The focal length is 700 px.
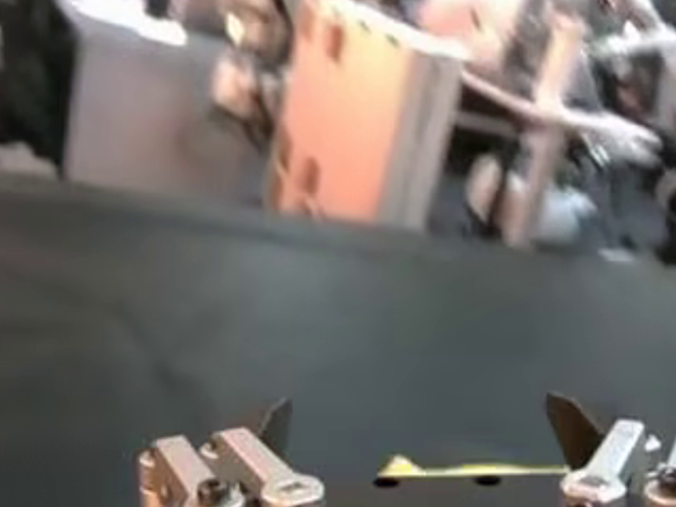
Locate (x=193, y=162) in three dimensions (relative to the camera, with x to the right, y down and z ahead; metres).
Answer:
(-0.640, -0.410, 3.186)

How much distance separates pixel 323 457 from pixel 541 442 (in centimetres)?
13.0

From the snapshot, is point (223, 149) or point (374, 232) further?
point (223, 149)

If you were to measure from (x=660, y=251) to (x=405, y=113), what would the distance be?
156.0 cm

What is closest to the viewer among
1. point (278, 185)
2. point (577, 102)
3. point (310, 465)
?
point (310, 465)

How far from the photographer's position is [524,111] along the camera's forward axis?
1474 millimetres

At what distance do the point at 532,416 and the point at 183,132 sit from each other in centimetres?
333.5

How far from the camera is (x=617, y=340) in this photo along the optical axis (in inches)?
20.56

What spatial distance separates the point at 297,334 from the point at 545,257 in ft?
1.036

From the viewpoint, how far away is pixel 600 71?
9.672 feet

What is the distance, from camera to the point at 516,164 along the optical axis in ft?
8.347

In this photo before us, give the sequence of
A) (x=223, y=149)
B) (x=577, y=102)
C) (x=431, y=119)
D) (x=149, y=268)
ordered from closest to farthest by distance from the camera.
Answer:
(x=149, y=268), (x=431, y=119), (x=577, y=102), (x=223, y=149)

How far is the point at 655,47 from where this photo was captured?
107.65 inches

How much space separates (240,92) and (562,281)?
11.601ft

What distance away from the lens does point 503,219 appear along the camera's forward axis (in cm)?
274.6

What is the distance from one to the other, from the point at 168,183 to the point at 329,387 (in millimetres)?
2601

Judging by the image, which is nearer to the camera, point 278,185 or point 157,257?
point 157,257

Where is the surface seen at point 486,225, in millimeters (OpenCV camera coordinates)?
(570, -106, 2630)

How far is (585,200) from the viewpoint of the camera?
3.053m

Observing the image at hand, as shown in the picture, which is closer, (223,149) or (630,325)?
(630,325)

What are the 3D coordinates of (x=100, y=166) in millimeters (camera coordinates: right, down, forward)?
(-943, -348, 2864)

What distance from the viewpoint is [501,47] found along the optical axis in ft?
7.863

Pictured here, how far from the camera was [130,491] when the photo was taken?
0.956 ft
